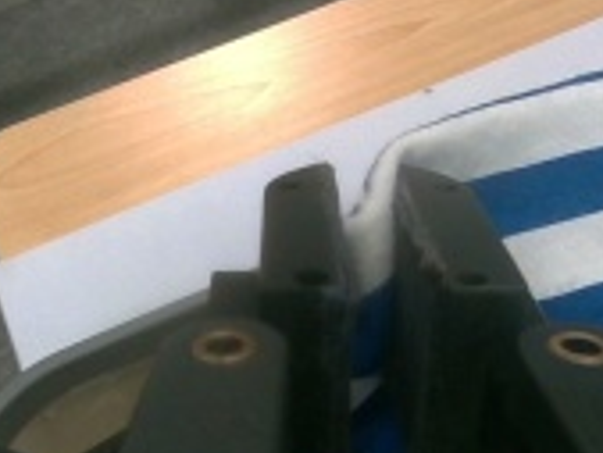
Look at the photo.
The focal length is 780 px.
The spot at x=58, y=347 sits 28.6 centimeters from the camera.
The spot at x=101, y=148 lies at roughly 38.2 centimeters from the camera.
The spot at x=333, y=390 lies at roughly 8.6 centimeters from the camera.
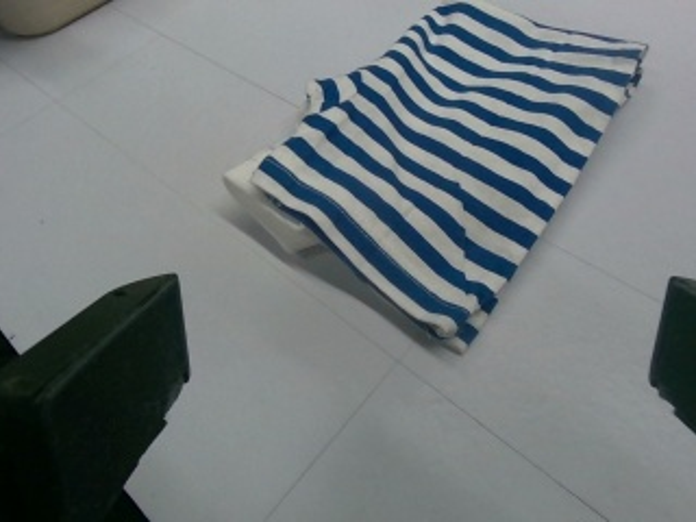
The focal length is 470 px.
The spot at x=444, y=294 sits 20.3 centimeters from the camera.
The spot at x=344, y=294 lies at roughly 22.4 centimeters from the camera.
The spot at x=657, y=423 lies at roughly 17.5 centimeters from the camera.
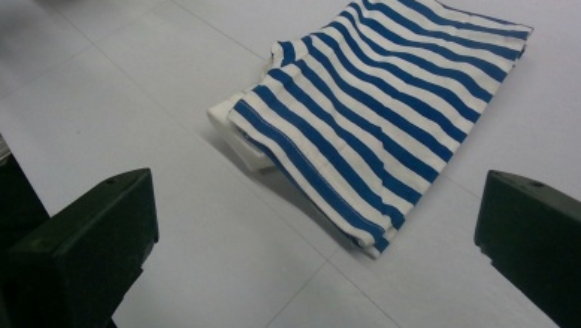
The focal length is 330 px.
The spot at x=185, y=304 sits 18.3 centimeters from the camera.
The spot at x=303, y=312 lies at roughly 17.7 centimeters from the camera.
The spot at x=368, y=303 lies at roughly 17.7 centimeters from the camera.
